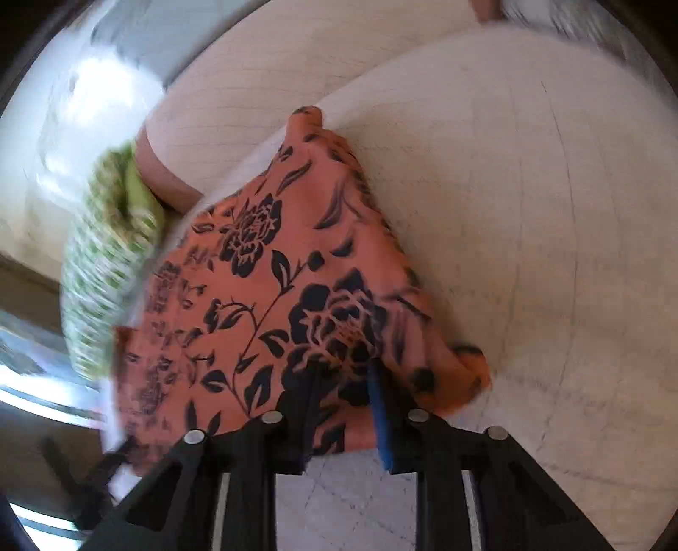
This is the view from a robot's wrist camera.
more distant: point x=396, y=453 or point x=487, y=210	point x=487, y=210
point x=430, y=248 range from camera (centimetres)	13.9
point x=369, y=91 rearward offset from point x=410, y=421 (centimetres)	16.2
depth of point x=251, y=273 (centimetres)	17.3
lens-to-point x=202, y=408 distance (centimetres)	15.1
